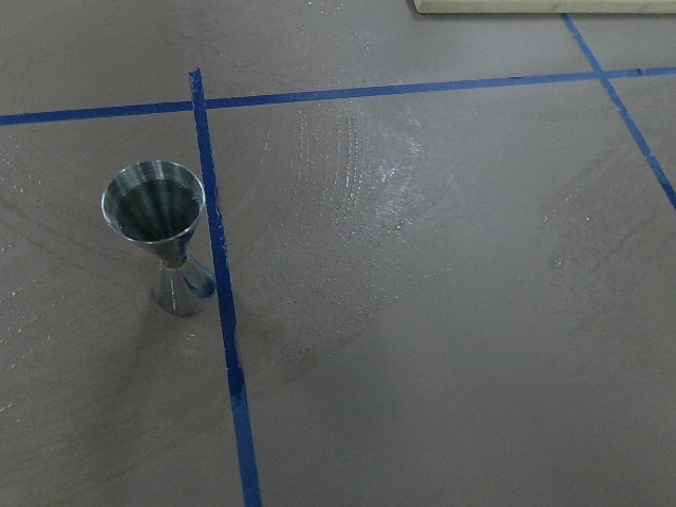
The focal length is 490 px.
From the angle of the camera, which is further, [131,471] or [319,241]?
[319,241]

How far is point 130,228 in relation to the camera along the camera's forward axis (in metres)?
0.254

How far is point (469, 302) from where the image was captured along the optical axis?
36.8cm

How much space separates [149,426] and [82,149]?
21.9cm

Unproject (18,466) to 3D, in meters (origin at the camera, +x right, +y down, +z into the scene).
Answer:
(-0.185, 0.122, 0.282)

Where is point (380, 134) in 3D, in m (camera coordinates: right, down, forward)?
(0.037, -0.106, 0.428)

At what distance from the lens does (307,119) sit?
1.390 ft

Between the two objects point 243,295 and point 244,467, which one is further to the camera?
point 243,295

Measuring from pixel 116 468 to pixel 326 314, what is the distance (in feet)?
0.526

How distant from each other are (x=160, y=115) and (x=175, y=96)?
24 millimetres

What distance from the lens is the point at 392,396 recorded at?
0.330 m

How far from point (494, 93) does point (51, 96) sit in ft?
1.281

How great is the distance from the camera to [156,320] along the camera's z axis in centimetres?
33.0

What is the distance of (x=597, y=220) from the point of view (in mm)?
419

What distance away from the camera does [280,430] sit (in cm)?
31.1

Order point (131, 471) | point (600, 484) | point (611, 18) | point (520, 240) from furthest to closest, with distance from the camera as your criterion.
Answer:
point (611, 18) > point (520, 240) > point (600, 484) > point (131, 471)

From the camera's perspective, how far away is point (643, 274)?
0.402 metres

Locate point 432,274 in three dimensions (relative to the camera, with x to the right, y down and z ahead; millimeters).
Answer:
(72, 14, 375)

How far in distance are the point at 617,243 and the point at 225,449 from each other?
34.8 centimetres

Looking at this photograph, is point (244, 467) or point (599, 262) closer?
point (244, 467)

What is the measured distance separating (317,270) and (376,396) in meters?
0.099

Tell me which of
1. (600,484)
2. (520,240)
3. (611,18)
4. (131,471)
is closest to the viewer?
(131,471)

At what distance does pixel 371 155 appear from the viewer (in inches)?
16.38
